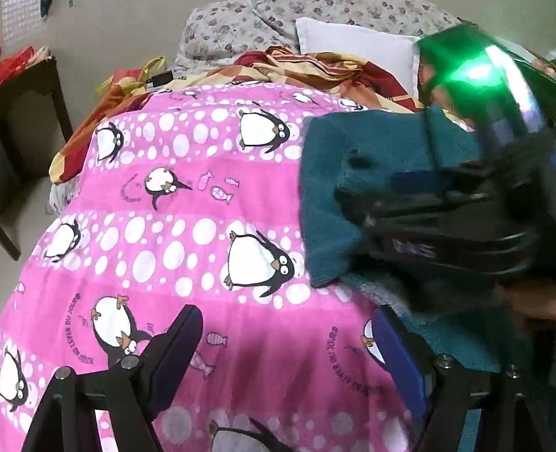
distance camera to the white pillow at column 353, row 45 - 0.611 meters
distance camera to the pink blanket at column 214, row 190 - 0.223 meters
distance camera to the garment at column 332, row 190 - 0.201 meters
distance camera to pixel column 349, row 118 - 0.241 meters
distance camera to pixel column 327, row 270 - 0.170 meters
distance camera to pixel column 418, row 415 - 0.055 meters
